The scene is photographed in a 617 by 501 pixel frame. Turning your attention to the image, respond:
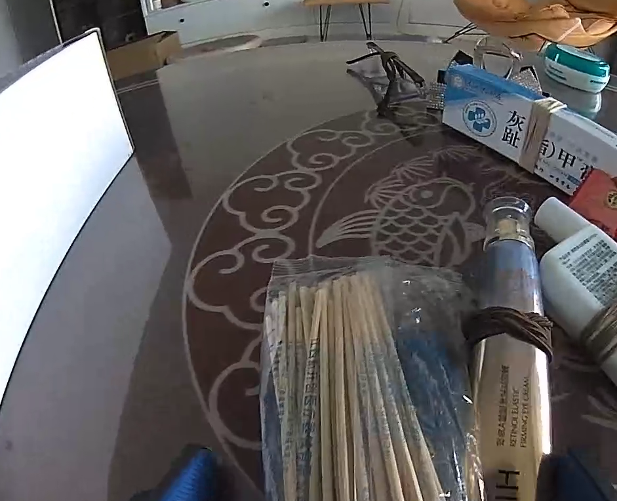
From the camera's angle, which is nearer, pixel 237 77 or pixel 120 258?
pixel 120 258

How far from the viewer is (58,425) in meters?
0.13

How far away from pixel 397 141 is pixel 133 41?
2866mm

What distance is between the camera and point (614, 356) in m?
0.10

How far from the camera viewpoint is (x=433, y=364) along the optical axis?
10.2cm

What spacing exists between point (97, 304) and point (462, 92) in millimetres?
225

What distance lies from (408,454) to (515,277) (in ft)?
0.24

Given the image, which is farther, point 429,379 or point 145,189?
point 145,189

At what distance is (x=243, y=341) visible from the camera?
0.14 meters

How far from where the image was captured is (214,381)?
0.13 m

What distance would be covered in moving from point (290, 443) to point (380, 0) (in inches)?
97.23

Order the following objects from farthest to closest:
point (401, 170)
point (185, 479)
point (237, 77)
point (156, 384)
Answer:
point (237, 77), point (401, 170), point (156, 384), point (185, 479)

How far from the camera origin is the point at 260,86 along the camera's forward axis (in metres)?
0.34

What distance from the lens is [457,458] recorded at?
0.08m

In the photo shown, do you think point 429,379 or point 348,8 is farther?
point 348,8

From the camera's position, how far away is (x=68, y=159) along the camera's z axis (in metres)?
0.20

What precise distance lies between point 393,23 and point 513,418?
270.0 centimetres

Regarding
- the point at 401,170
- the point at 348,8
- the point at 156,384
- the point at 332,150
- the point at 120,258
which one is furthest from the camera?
the point at 348,8

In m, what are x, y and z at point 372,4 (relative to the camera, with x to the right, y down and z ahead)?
(0.317, -1.592, 2.215)

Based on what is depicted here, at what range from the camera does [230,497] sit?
10.3cm

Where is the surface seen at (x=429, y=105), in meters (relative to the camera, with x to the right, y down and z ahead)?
(0.083, -0.109, 0.274)

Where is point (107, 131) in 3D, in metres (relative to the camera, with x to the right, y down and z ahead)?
(-0.137, -0.085, 0.243)

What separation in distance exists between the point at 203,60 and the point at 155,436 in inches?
18.01
